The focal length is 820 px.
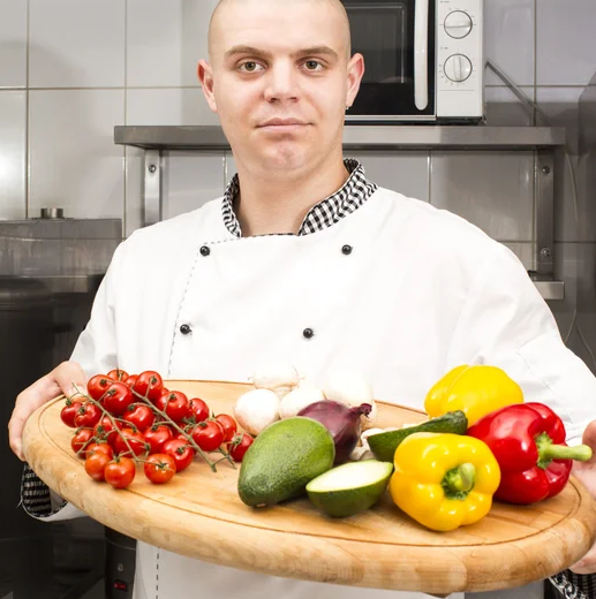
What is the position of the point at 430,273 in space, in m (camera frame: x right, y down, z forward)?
(0.19, -0.04, 1.19)

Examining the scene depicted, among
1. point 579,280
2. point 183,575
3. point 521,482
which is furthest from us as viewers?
point 579,280

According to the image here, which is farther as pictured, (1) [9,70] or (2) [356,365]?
(1) [9,70]

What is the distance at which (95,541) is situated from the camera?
2.13m

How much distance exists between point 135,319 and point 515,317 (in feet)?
2.00

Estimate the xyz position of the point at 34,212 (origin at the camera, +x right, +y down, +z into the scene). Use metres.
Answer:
(-0.80, -0.26, 2.48)

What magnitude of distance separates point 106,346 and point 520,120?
1433 mm

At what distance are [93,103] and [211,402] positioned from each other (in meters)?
1.63

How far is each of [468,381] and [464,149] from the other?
1.57 metres

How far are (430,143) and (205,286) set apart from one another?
95 cm

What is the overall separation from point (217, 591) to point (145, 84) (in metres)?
1.70

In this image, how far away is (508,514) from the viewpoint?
0.69 metres

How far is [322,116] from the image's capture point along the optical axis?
1176 millimetres

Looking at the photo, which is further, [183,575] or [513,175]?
[513,175]

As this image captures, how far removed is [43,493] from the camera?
125 centimetres

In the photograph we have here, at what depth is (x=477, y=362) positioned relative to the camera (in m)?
1.13

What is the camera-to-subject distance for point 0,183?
2485 mm

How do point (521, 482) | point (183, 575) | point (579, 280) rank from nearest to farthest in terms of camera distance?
point (521, 482) < point (183, 575) < point (579, 280)

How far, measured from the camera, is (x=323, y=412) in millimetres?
804

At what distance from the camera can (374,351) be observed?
1.18 m

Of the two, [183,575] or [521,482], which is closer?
[521,482]

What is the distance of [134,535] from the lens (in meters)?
0.70

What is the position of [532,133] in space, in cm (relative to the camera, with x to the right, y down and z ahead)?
(59, -42, 202)
